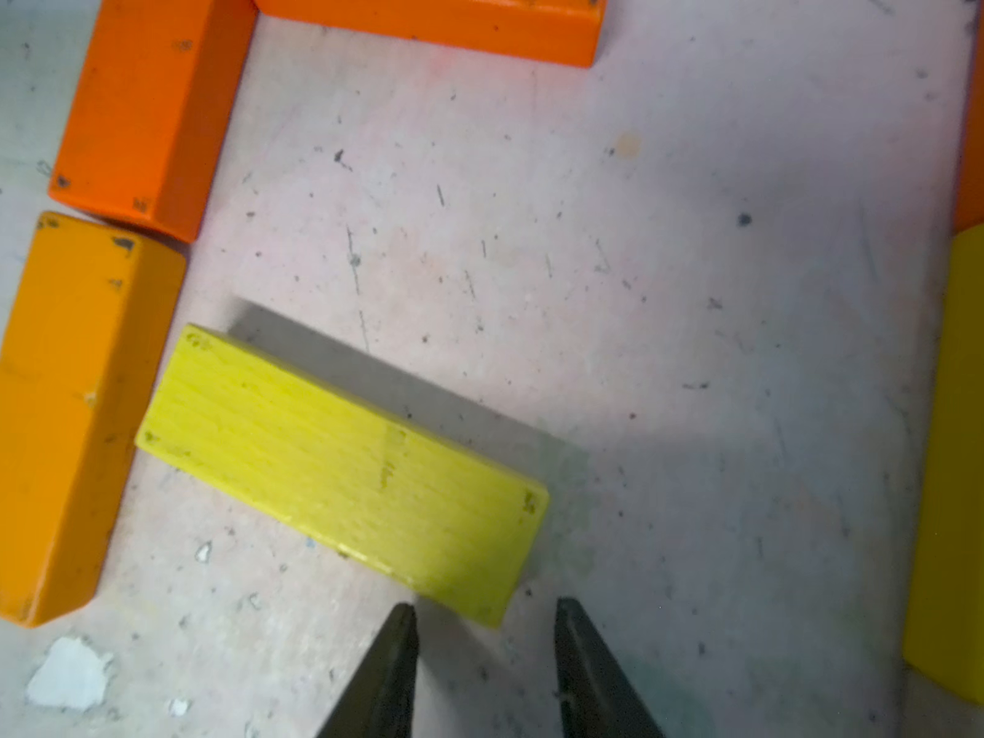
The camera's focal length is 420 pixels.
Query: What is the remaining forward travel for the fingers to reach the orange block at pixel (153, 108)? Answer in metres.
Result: about 0.051 metres
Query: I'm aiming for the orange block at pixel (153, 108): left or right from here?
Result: left
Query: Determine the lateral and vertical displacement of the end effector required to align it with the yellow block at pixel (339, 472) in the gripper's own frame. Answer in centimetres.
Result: left by 3.0 centimetres / up by 3.2 centimetres
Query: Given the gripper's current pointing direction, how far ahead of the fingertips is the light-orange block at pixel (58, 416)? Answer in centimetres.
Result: about 2.0 centimetres
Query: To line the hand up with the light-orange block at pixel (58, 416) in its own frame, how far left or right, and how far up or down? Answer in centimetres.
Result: left by 9.8 centimetres / up by 3.8 centimetres
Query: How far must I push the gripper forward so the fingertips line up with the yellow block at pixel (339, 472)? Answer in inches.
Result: about 0.3 inches
